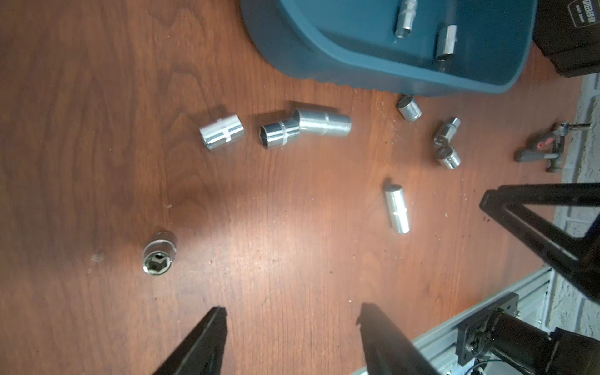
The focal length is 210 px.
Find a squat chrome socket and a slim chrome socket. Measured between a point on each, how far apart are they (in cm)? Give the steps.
Squat chrome socket: pixel (407, 106), depth ≈ 20.5 cm
Slim chrome socket: pixel (394, 193), depth ≈ 21.3 cm
Gap across the image ≈ 8.1 cm
Depth gap = 21.3 − 20.5 = 0.8 cm
Straight-line distance = √(gap across the image² + depth gap²) = √(8.1² + 0.8²) = 8.1 cm
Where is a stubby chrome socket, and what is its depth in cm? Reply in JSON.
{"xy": [161, 249], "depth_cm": 11.7}
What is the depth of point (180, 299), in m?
0.147
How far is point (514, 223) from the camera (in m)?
0.167
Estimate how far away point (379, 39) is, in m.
0.187
